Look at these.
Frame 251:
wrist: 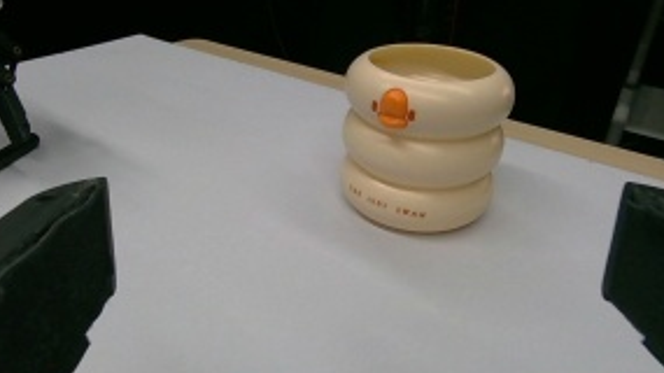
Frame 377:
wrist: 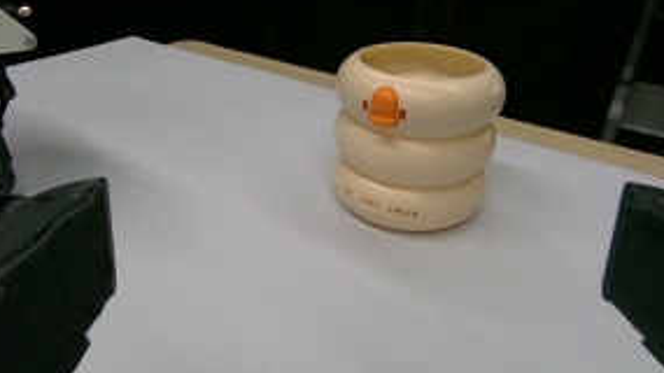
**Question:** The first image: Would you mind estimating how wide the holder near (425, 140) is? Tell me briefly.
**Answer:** About 9.4 cm.

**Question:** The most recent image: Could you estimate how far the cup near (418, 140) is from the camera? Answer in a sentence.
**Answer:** It's 28.5 cm away.

